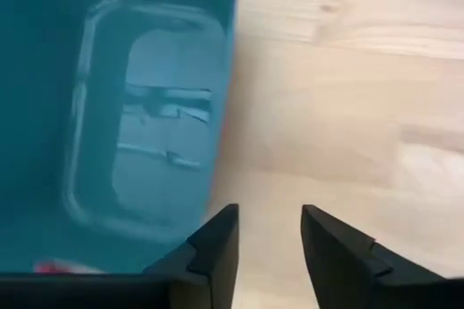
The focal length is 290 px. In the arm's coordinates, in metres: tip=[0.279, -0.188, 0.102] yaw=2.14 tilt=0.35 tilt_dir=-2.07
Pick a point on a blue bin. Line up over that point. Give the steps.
Blue bin: pixel (92, 76)
Spot straight below the gripper: (284, 182)
Error right in the image: about -0.148 m
Error up in the image: about 0.080 m
Image right, in the arm's axes = (cos(yaw), sin(yaw)) = (cos(2.14), sin(2.14)) = (-0.539, 0.842)
Image up, in the arm's axes = (-sin(yaw), cos(yaw)) = (-0.842, -0.539)
Move = error right * image right + error up * image up = -0.148 * (-0.539, 0.842) + 0.080 * (-0.842, -0.539) = (0.012, -0.168) m
New position = tip + move = (0.279, -0.188) + (0.012, -0.168) = (0.291, -0.356) m
Distance to move = sqrt(0.012^2 + (-0.168)^2) = 0.168 m
Lined up before moving (within 0.02 m)? 0.168 >= 0.02, so no
